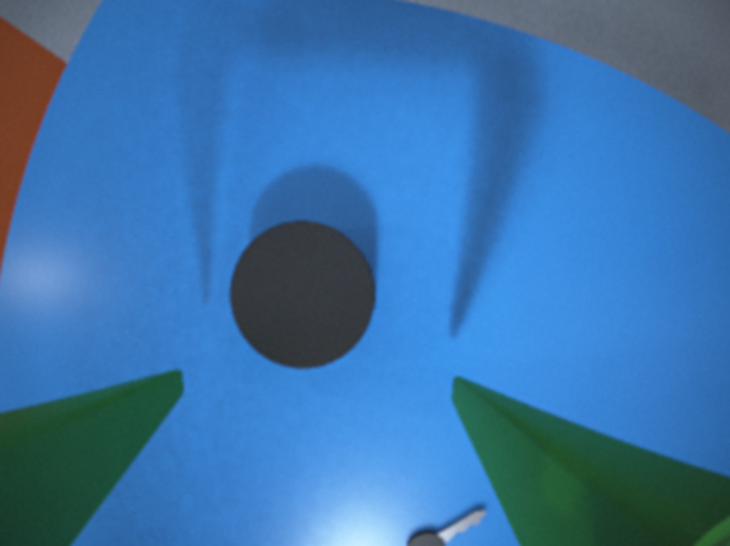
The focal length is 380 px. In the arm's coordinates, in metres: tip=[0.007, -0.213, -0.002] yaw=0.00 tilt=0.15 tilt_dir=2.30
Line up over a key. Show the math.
Key: pixel (437, 540)
Spot straight below the gripper: (324, 374)
Gap right in the image ≈ 0.052 m
Gap up in the image ≈ -0.082 m
Image right, in the arm's axes = (cos(yaw), sin(yaw)) = (cos(0.00), sin(0.00)) = (1.000, 0.000)
Image up, in the arm's axes = (-sin(yaw), cos(yaw)) = (0.000, 1.000)
Move = gap right × image right + gap up × image up = 0.052 × (1.000, 0.000) + (-0.082) × (0.000, 1.000) = (0.052, -0.082) m
New position = tip + move = (0.007, -0.213) + (0.052, -0.082) = (0.059, -0.295) m
Length of the move = √(0.052² + (-0.082)²) = 0.097 m
Lined up before moving (within 0.02 m)? 0.097 ≥ 0.02, so no
